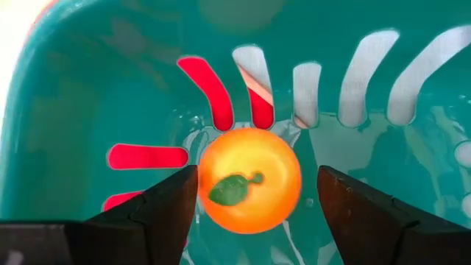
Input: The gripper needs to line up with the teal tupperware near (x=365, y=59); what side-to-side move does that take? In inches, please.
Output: 1.8in right
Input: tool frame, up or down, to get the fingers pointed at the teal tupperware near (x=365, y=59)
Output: Up
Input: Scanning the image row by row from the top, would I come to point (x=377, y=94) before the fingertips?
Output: Yes
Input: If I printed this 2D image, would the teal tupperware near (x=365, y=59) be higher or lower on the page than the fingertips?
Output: Higher
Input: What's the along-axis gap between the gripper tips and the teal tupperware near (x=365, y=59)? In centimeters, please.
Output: Around 1.4cm
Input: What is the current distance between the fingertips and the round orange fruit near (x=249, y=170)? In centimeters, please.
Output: Around 1.0cm
